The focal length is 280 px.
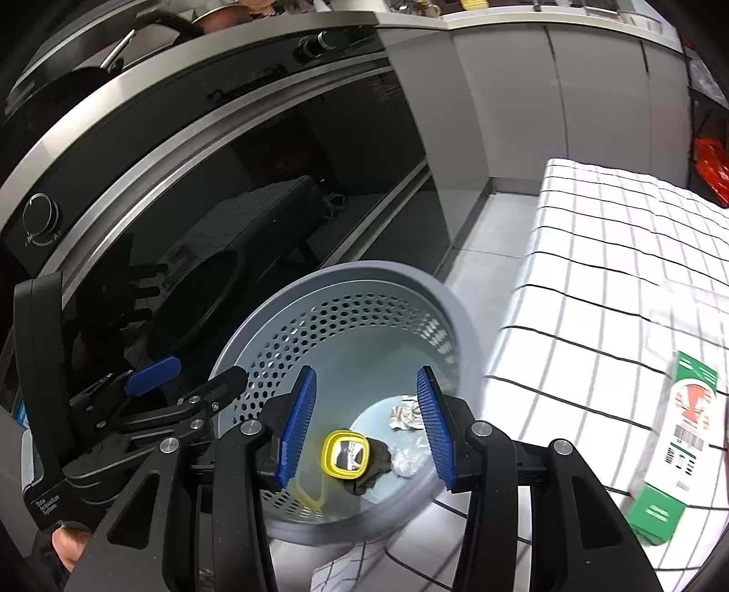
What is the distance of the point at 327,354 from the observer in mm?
366

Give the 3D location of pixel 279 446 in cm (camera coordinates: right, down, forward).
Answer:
(-2.5, 3.9, 7.1)

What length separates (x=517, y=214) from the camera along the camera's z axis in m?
0.930

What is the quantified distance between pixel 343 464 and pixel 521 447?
0.354 m

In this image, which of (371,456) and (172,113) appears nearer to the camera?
(371,456)

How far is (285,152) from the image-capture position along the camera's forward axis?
1.112 feet

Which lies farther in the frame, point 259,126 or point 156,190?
point 259,126

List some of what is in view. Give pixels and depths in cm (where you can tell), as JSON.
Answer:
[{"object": "lid", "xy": [346, 456], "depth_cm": 36.8}, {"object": "green-and-white carton", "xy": [679, 433]}, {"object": "white checked cloth", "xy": [615, 255]}]

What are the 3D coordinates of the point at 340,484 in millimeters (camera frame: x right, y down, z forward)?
(-39, 259, 358)

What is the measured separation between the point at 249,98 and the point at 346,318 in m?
0.326

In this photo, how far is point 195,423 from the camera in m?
0.096

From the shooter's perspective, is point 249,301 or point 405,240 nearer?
point 249,301

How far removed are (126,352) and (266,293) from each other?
0.217 metres

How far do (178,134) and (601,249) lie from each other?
0.473 meters

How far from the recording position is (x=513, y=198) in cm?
99.7

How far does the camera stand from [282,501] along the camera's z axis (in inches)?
8.15

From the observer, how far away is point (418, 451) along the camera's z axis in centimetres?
33.7

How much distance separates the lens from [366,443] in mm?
369
